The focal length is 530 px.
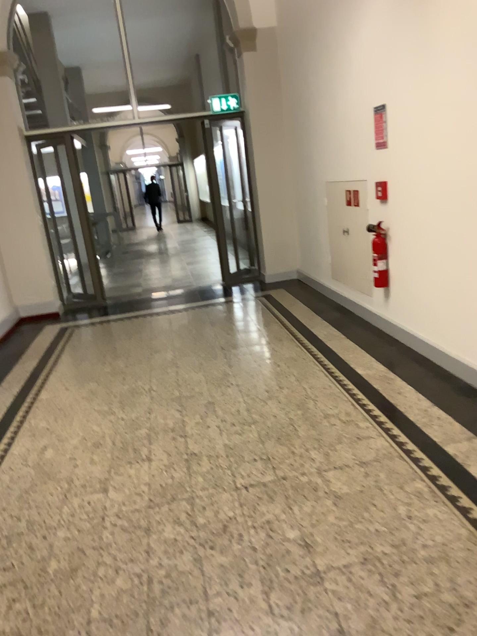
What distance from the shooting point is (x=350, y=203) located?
184 inches

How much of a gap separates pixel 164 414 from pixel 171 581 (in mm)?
1444

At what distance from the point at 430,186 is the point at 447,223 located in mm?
293

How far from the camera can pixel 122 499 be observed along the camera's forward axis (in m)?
2.45

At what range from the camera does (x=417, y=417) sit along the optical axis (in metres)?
2.86

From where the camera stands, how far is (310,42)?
16.4 ft

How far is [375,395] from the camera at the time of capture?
10.5 ft

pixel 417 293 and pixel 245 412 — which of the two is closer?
pixel 245 412

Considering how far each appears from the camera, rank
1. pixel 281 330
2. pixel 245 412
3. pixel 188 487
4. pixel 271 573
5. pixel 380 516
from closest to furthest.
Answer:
pixel 271 573, pixel 380 516, pixel 188 487, pixel 245 412, pixel 281 330

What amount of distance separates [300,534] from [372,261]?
2.81 metres

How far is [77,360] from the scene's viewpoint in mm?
4629

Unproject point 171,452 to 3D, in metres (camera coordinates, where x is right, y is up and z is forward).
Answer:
(-0.36, -0.73, 2.82)

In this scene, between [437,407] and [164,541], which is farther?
[437,407]

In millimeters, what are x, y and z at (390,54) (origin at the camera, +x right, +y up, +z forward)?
(1008, 1751, 3527)

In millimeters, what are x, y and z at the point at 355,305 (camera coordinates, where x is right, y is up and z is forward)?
(1094, 100, 4977)

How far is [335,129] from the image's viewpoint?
472cm

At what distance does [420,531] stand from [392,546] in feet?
0.45

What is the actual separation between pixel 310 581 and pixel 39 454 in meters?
1.82

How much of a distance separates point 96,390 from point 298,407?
5.13 ft

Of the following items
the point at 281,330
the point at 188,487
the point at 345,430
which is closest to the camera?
the point at 188,487

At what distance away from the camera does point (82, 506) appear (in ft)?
7.98

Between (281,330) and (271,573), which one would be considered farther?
(281,330)

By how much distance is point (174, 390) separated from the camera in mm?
3682
